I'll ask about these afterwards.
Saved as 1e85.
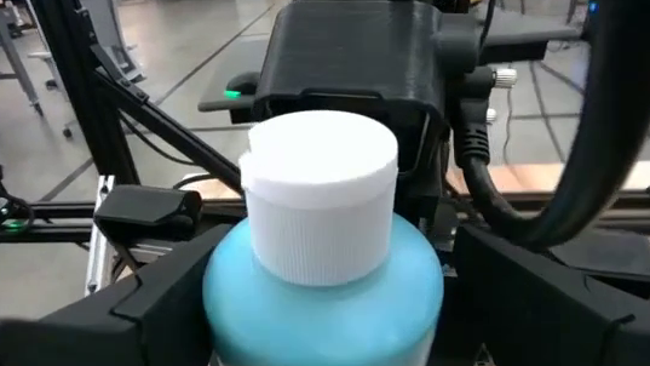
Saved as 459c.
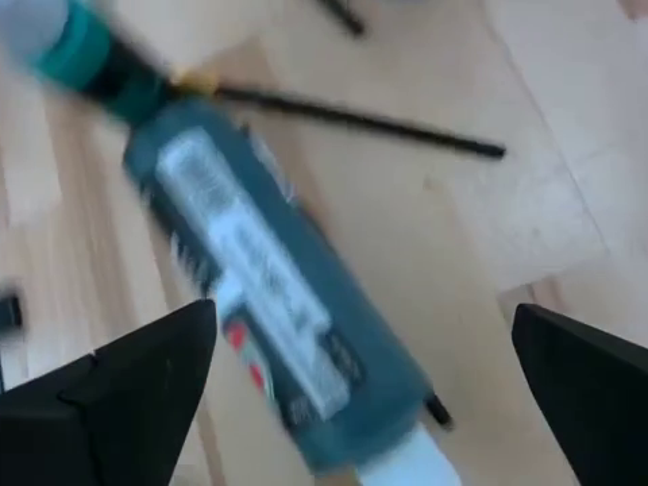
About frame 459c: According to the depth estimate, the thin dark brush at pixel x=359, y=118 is 0.188m from the camera.
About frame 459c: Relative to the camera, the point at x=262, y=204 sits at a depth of 0.145m.
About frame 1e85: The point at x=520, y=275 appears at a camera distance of 0.081m.
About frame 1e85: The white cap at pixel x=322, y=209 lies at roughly 0.060m from the camera.
